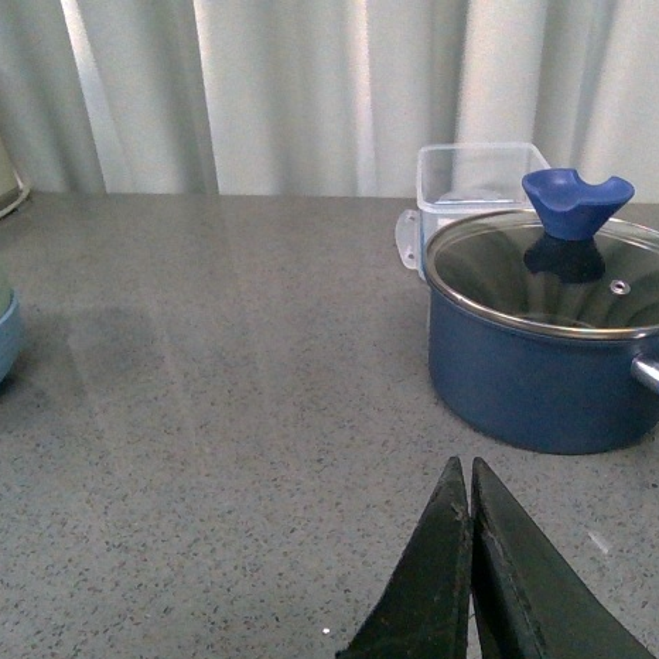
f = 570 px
How far should the jaws open to grab the blue handle at pixel x=572, y=208? Give it in m. Digits only. -> 0.049
How much is the distance from the blue handle at pixel x=572, y=208 to the dark navy saucepan at pixel x=579, y=350? Give it in m. Digits only. -> 0.077
Can you tell how far the blue handle at pixel x=572, y=208 is from the camera? Give it in m. Digits only. -> 0.299
